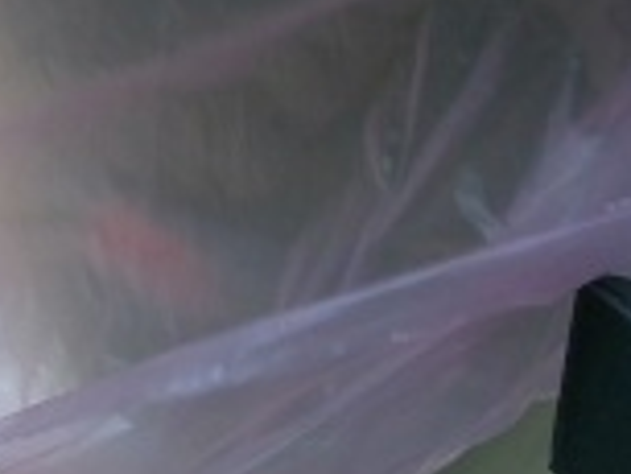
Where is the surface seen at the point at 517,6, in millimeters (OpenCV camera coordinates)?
(21, -24, 99)

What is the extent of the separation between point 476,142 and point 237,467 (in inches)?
2.36

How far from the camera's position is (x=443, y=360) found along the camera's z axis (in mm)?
118

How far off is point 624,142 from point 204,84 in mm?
48

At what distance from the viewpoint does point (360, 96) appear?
10.5 centimetres

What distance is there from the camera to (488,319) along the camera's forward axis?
113 mm

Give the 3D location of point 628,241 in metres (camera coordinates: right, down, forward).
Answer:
(0.034, 0.001, 0.103)

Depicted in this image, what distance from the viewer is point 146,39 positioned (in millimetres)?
108

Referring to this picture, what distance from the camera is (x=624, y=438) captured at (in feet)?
0.31

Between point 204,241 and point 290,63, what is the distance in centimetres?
2.9

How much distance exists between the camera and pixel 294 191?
0.12 meters

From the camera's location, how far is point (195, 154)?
116mm

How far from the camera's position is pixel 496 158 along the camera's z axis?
0.345 ft

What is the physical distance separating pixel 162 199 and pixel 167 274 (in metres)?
0.01

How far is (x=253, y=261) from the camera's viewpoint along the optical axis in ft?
0.40

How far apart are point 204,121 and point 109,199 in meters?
0.02

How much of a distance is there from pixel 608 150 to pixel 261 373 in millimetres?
48

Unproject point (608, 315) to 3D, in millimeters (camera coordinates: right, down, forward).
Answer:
(30, 9, 98)
